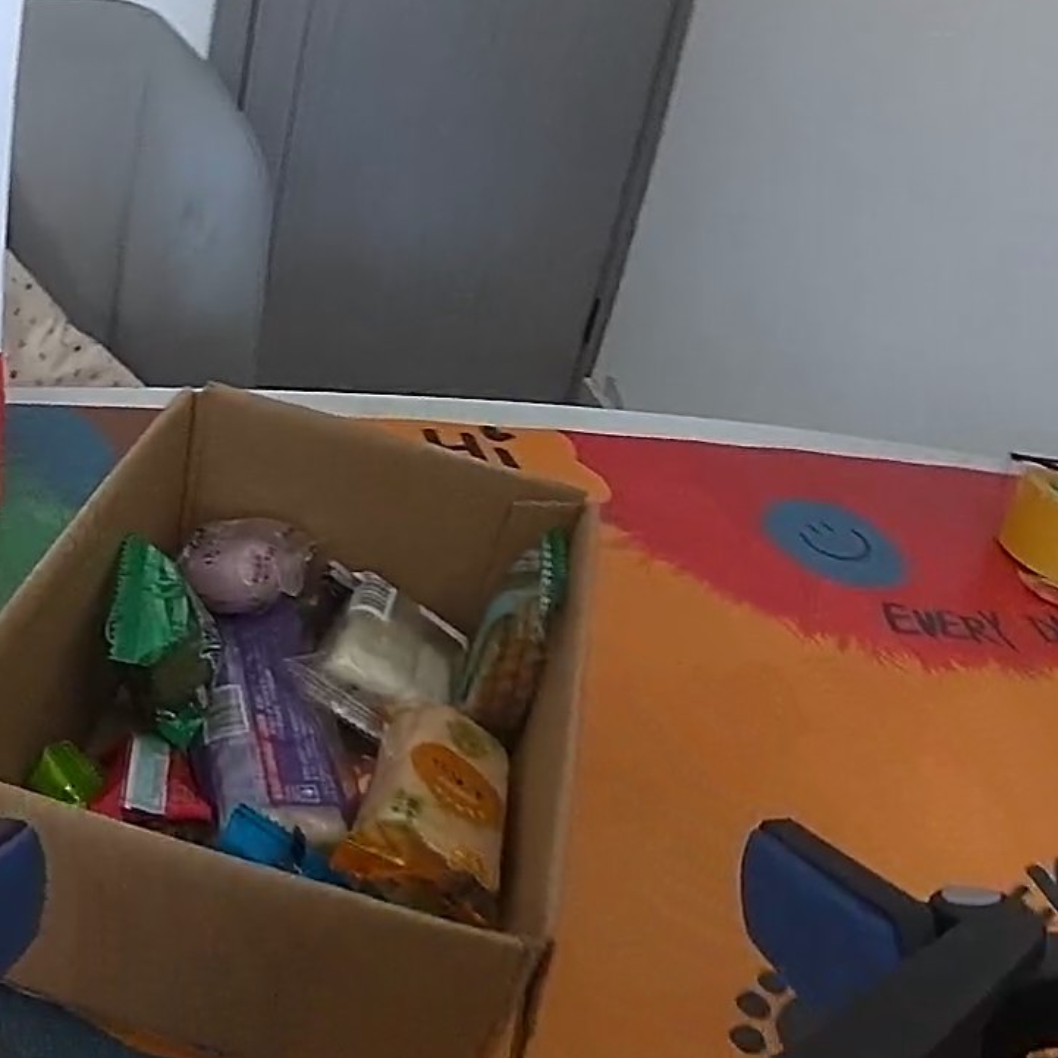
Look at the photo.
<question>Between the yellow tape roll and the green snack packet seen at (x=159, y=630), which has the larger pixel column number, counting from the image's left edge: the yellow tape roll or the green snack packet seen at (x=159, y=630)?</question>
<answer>The yellow tape roll.</answer>
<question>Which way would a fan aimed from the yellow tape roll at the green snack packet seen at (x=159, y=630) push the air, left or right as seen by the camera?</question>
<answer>Left.</answer>
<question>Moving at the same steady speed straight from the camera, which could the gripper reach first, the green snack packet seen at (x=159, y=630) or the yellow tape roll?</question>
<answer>The green snack packet.</answer>
